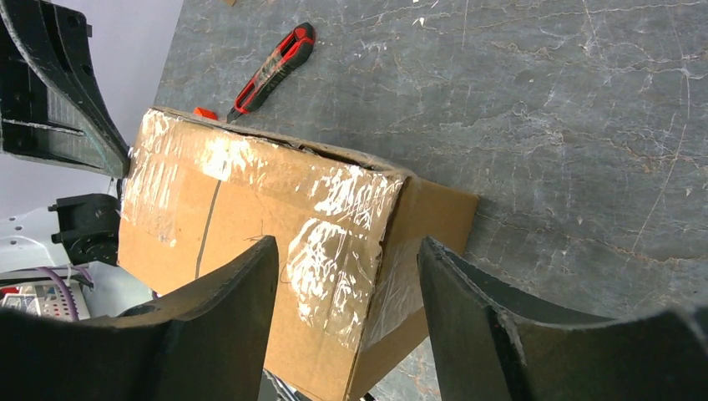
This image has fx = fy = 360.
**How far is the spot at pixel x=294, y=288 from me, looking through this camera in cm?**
17.0

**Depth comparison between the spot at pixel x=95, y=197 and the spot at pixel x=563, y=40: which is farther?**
spot at pixel x=95, y=197

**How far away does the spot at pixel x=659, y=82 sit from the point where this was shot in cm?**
22.5

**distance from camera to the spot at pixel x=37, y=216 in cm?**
43.1

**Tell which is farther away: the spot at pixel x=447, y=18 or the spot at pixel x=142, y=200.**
spot at pixel x=447, y=18

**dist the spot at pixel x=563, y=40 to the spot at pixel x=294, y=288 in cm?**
25.7

